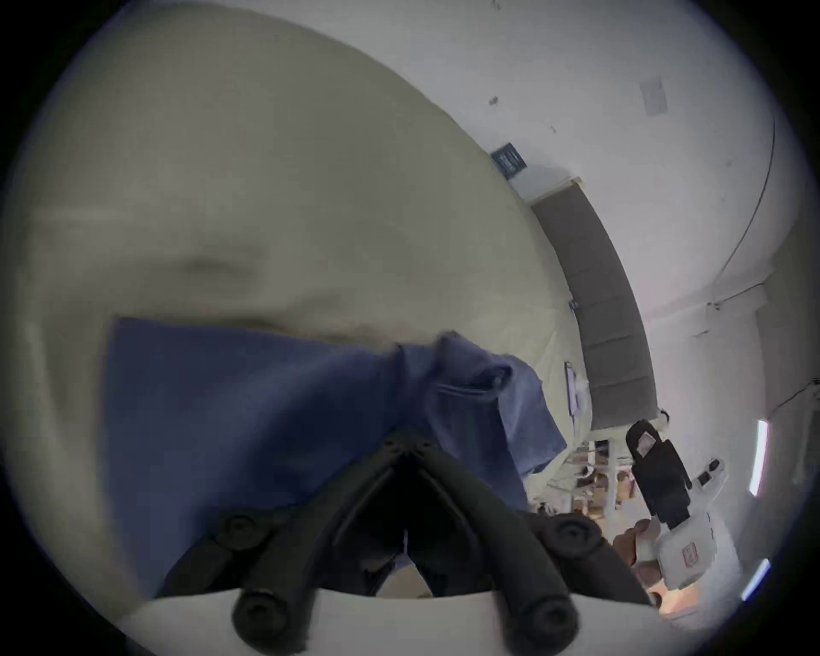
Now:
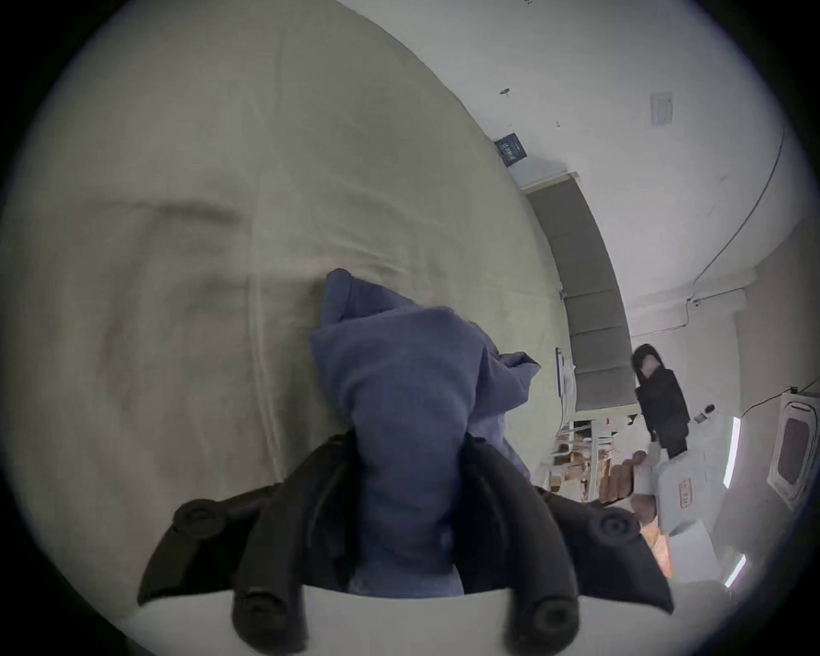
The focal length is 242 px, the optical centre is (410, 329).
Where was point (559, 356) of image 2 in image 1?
[569, 370]
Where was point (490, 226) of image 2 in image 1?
[460, 223]
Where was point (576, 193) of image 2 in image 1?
[581, 199]
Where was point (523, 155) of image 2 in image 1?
[522, 165]
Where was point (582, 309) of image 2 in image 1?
[595, 319]
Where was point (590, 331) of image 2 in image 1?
[604, 342]
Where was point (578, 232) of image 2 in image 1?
[585, 239]
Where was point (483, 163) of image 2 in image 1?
[465, 168]
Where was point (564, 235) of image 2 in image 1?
[571, 244]
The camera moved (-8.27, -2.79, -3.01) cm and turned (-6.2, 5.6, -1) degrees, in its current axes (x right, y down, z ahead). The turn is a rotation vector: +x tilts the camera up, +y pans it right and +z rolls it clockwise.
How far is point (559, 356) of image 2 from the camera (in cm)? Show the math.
Same point in image 1: (569, 370)
Lens distortion: too large to triangulate
Estimated depth ≈ 70.9 cm
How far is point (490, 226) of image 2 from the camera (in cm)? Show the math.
Same point in image 1: (460, 223)
Lens distortion: too large to triangulate
Estimated depth ≈ 35.4 cm
